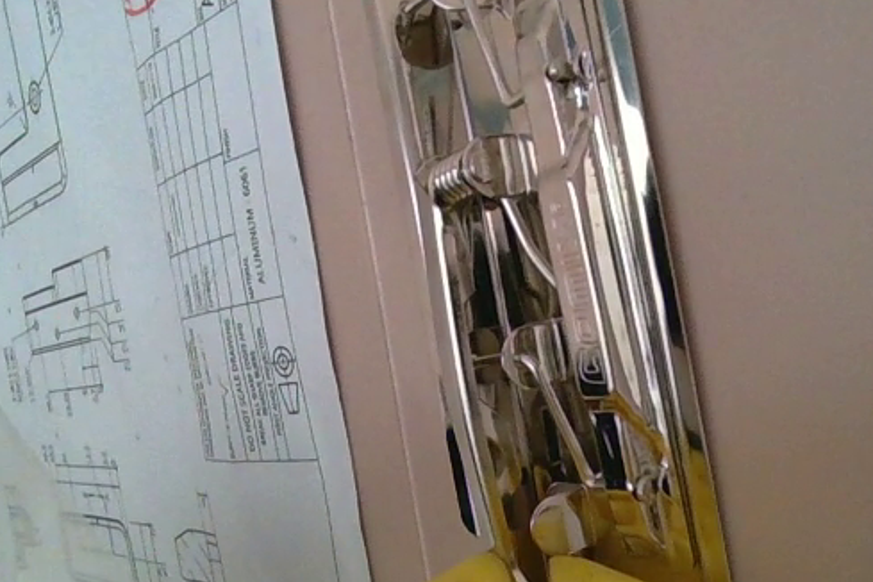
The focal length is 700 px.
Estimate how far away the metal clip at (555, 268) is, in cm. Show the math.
True size ≈ 2.9 cm
Endpoints: (431, 292), (666, 248)
Apparent size = √((666 − 431)² + (292 − 248)²) = 239 px
Distance = focal length × true size / apparent size = 700 × 2.9 / 239 = 8.5 cm
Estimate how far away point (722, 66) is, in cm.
7.1
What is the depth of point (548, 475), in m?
0.09
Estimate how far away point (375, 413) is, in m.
0.12
